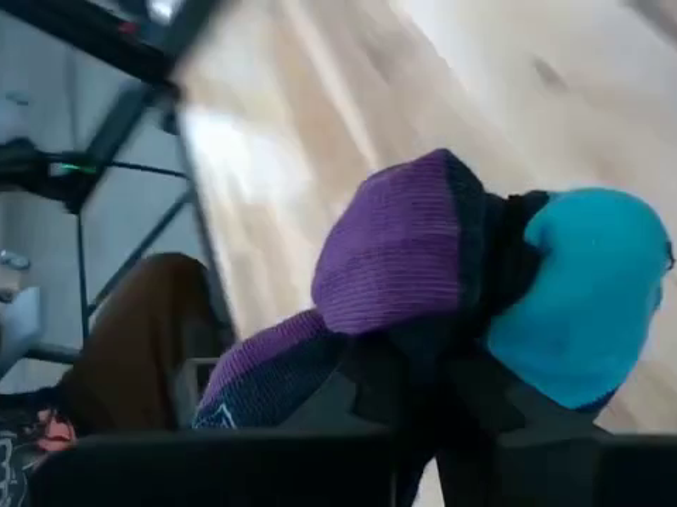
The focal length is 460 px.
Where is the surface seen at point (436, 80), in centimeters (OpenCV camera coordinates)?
(6.8, -12.0, 31.3)

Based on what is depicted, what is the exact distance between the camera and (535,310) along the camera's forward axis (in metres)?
0.093

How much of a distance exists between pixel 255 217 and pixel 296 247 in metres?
0.067

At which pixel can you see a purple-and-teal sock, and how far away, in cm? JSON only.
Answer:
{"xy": [474, 282], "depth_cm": 8.6}

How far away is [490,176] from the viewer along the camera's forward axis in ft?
0.894

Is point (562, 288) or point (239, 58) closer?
point (562, 288)

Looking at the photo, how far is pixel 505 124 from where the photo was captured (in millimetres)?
272

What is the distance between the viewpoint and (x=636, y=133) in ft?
0.727

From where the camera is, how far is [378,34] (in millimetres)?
360

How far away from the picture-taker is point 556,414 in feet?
0.199

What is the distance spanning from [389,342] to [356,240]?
0.024m

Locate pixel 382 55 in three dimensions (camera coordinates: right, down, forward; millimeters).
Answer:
(35, -153, 352)

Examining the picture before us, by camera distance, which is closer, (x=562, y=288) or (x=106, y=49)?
(x=562, y=288)

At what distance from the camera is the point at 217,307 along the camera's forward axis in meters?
0.435

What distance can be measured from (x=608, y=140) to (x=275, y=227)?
0.859 ft

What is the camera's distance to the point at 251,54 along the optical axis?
48.1cm

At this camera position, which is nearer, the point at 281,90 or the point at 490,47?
the point at 490,47

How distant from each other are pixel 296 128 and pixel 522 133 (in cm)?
20.8
